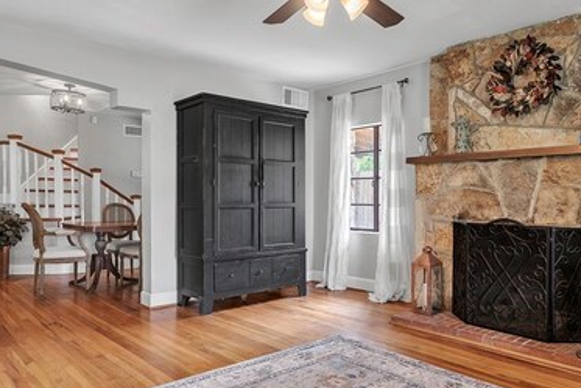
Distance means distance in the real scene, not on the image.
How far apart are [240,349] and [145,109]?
101 inches

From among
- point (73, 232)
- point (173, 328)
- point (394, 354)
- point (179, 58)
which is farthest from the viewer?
point (73, 232)

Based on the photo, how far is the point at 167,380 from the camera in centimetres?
267

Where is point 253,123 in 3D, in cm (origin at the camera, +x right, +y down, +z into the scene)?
(-36, -72, 453)

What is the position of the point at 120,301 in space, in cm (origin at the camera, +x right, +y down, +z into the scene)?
(-176, 114, 478)

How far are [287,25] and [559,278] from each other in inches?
113

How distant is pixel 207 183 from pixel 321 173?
6.12 ft

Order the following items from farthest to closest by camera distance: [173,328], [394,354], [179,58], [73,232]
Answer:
[73,232] > [179,58] > [173,328] > [394,354]

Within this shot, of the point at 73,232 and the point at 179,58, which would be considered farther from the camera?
the point at 73,232

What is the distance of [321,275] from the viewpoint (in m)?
5.59

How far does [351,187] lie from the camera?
521 centimetres

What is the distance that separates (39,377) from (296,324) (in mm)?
1856

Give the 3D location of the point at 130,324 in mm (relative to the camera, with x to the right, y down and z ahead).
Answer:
(-1355, 1133, 3886)

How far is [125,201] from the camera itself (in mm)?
7355

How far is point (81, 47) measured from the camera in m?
4.07

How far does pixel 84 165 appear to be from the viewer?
26.5 feet

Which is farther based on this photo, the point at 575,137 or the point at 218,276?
the point at 218,276

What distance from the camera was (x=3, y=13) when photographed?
347 centimetres

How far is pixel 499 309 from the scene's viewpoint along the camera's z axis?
3191 millimetres

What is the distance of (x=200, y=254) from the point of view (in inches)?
168

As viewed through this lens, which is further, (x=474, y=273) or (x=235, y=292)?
(x=235, y=292)

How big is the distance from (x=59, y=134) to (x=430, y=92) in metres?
6.65

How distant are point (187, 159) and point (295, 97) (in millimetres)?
1753
